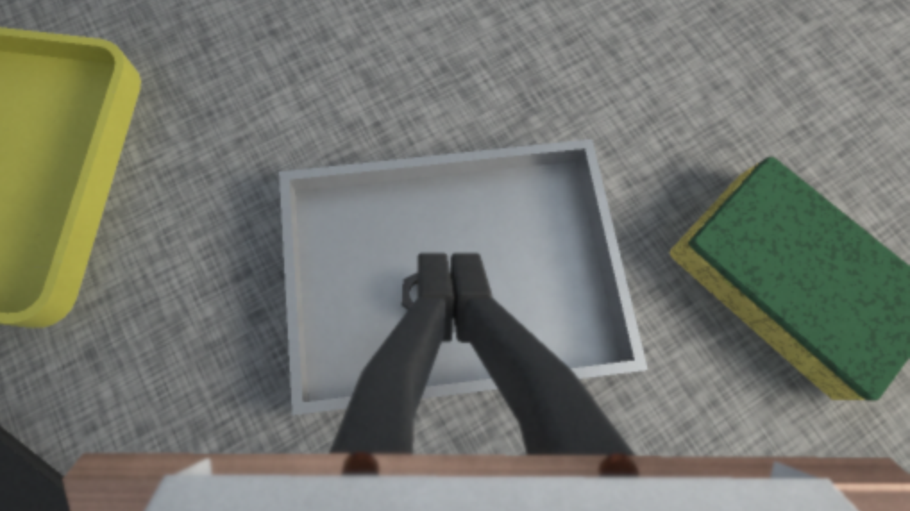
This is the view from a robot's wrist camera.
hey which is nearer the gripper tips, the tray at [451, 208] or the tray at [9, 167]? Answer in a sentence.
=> It's the tray at [451, 208].
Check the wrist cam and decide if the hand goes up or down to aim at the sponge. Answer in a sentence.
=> It's down.
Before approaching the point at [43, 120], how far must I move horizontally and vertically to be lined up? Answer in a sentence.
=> Shift 0.206 meters left and 0.023 meters up.
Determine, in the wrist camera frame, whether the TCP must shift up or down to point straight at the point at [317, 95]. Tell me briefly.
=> Up, as the camera sees it.
